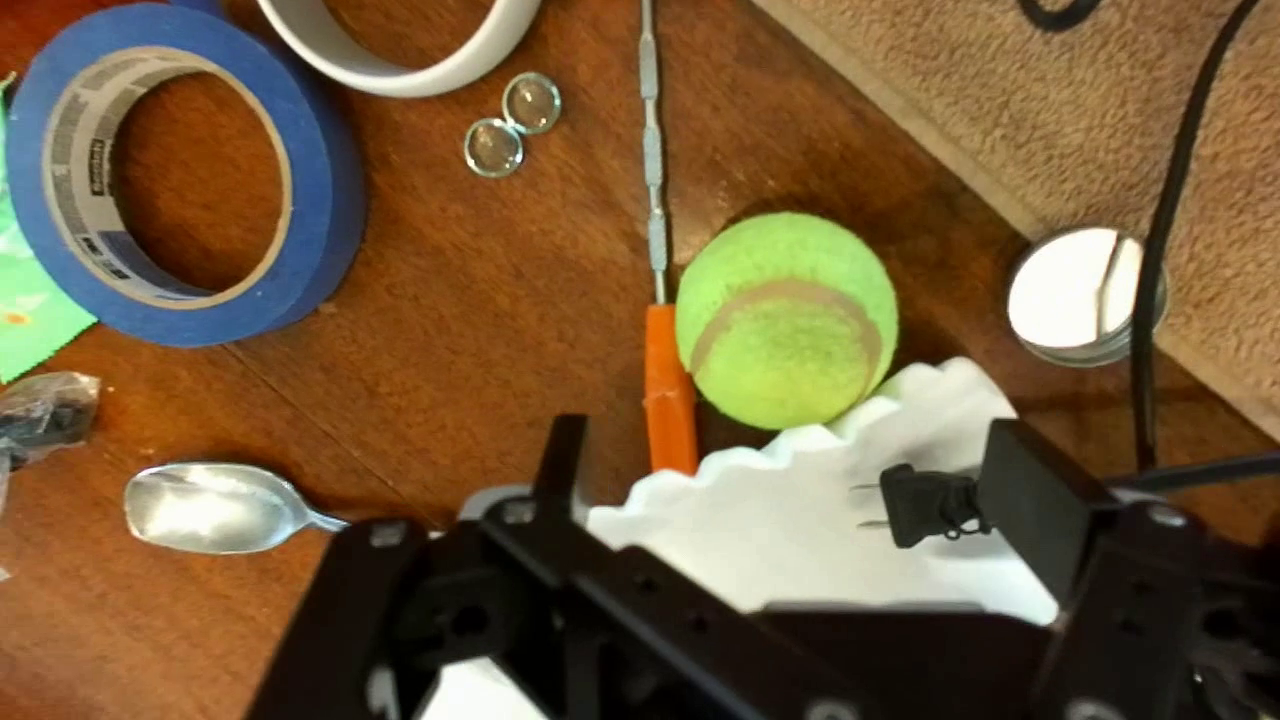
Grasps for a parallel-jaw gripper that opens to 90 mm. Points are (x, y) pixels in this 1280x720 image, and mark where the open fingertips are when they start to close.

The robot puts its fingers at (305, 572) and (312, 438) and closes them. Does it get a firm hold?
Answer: No

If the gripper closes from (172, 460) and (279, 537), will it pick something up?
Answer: No

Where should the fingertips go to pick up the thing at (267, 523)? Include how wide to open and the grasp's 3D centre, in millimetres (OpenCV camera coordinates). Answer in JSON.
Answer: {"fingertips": [[237, 431], [249, 566]], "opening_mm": 58, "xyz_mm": [-159, 55, 291]}

